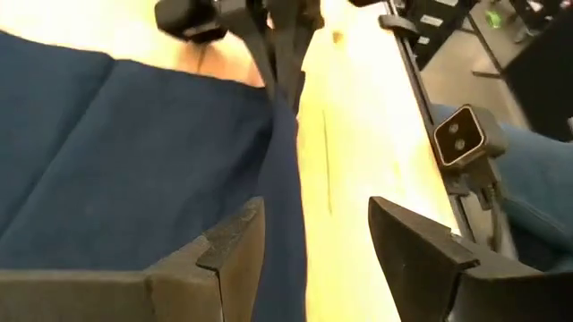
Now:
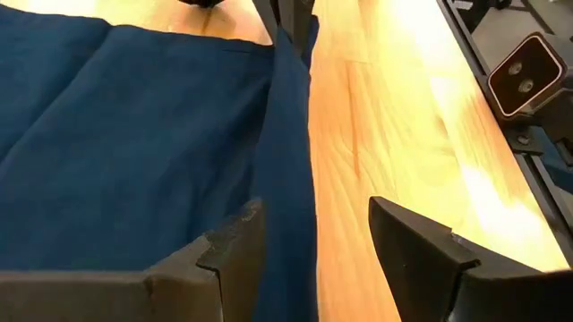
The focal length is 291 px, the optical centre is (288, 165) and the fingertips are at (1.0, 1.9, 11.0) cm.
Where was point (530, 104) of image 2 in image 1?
[462, 159]
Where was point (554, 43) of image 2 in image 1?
[480, 115]
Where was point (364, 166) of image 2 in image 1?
[336, 203]
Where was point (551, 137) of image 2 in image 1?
[473, 188]
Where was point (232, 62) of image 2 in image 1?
[228, 103]
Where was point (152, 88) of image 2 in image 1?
[156, 127]
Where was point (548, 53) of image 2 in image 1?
[475, 123]
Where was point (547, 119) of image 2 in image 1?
[472, 173]
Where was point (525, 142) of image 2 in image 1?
[457, 186]
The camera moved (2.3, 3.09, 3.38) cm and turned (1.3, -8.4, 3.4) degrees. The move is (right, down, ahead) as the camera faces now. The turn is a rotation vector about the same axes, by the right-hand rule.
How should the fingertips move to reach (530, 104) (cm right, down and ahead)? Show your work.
Match in image 1: (462, 159)
Lens distortion: small
With the camera's turn undone = (462, 159) rotated by (-1.3, 8.4, -3.4) degrees = (525, 153)
Shift in y = 153 − 104 = 49 px
Pixels from centre = 153 − 165 = -12 px
Depth = (focal length × move down − pixels from centre × move ahead) ÷ shift = (291 × 3.09 − (-12) × 3.38) ÷ 49 = (899.19 − (-40.56)) ÷ 49 = 939.75 ÷ 49 = 19.2 cm
Right of the camera ≈ 16.2 cm
Down from the camera ≈ -4.1 cm
From the fingertips = (right, down, depth) − fingertips = (16.2, -4.1, 19.2) − (1.0, 1.9, 11.0) = (15.2, -6.0, 8.2) cm
Between the fingers? no
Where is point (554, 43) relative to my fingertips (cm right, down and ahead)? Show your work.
Match in image 1: (480, 115)
Lens distortion: small
With the camera's turn undone = (480, 115) rotated by (-1.3, 8.4, -3.4) degrees = (544, 102)
Shift in y = 102 − 43 = 59 px
Pixels from centre = 102 − 165 = -63 px
Depth = (focal length × move down − pixels from centre × move ahead) ÷ shift = (291 × 3.09 − (-63) × 3.38) ÷ 59 = (899.19 − (-212.94)) ÷ 59 = 1112.13 ÷ 59 = 18.8 cm
Right of the camera ≈ 17.4 cm
Down from the camera ≈ -8.0 cm
From the fingertips = (right, down, depth) − fingertips = (17.4, -8.0, 18.8) − (1.0, 1.9, 11.0) = (16.4, -9.9, 7.8) cm
Between the fingers? no
